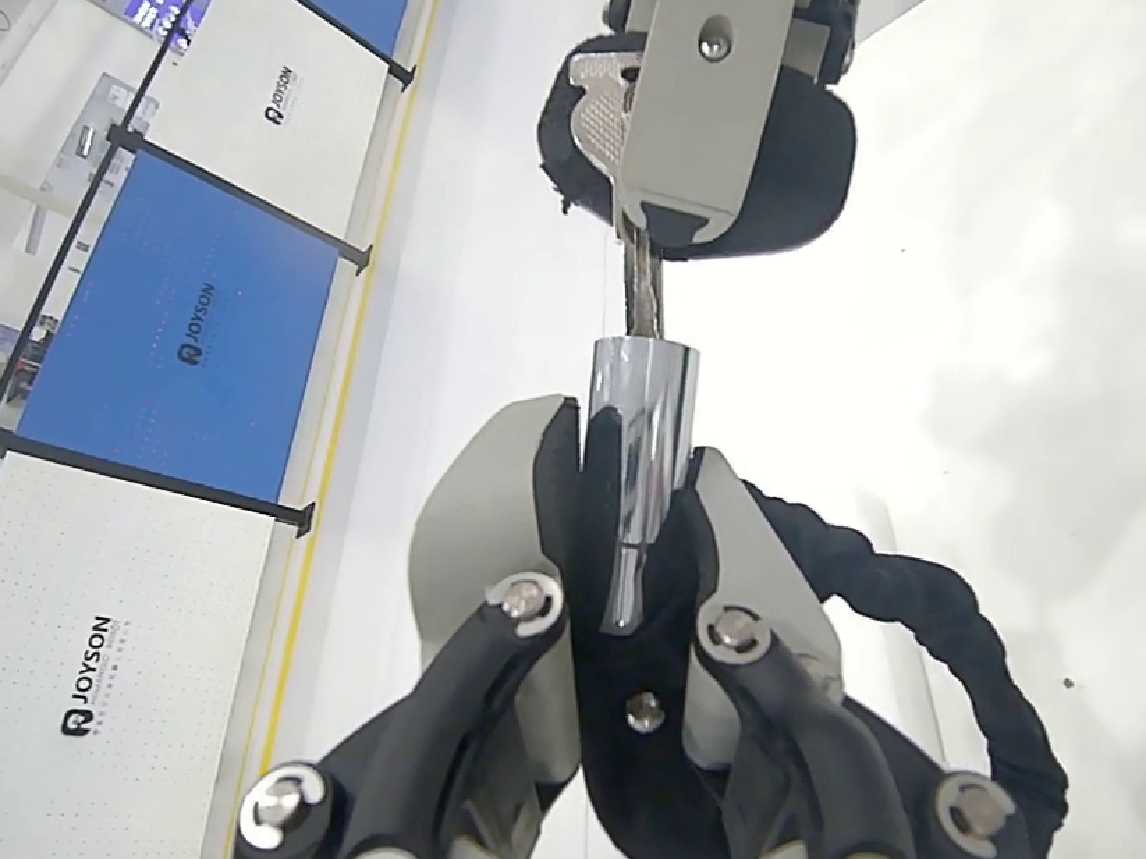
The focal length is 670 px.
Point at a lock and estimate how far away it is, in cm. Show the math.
Position in the image: (644, 465)
Opposite edges: (621, 632), (647, 335)
Span in pixels = √((647 − 621)² + (632 − 335)²) = 298 px
Real span ≈ 4.9 cm
Distance = focal length × real span ÷ span in pixels = 670 × 4.9 ÷ 298 = 11.0 cm
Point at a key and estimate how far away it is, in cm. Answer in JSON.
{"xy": [644, 294], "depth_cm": 11.4}
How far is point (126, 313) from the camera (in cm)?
266.6
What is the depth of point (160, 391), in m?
2.704
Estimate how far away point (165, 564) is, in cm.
262.6
